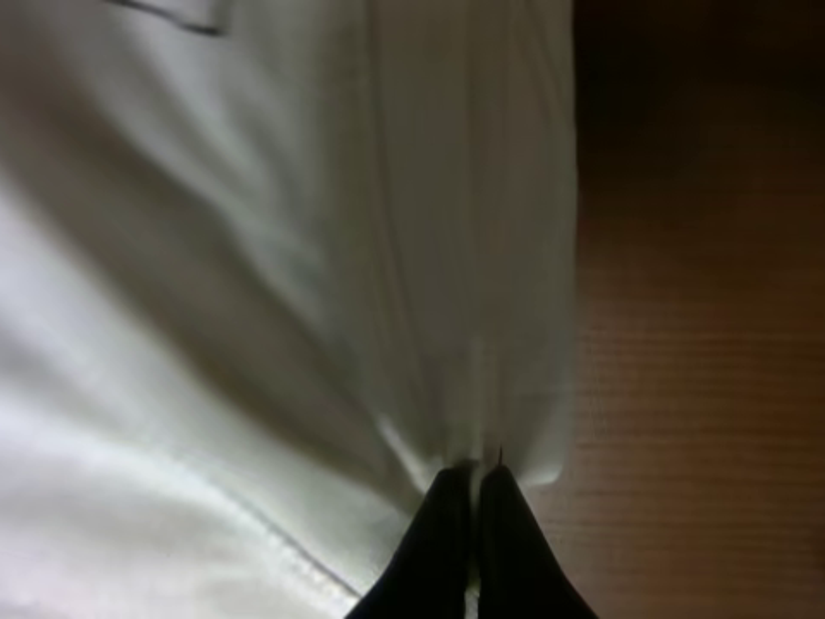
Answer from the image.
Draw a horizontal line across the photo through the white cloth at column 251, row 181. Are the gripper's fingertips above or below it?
In the photo, the gripper's fingertips are below the white cloth at column 251, row 181.
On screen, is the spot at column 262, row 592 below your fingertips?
Yes.
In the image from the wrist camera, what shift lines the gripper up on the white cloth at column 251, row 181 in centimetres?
I'd say 5.0 centimeters to the left and 4.5 centimeters up.
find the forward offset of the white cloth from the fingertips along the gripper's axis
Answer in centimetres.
5.2 centimeters along the approach axis.
